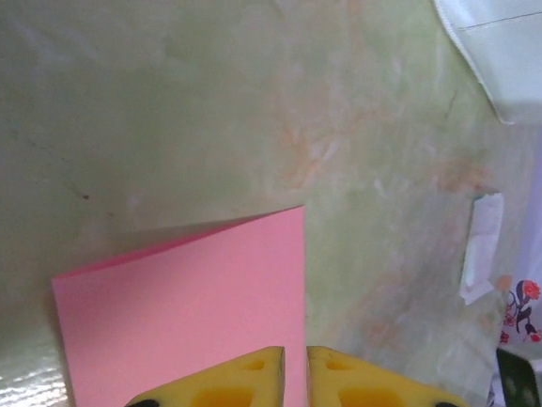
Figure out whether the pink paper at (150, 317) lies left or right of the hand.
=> The pink paper at (150, 317)? left.
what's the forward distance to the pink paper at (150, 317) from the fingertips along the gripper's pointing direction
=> 0.7 inches more.
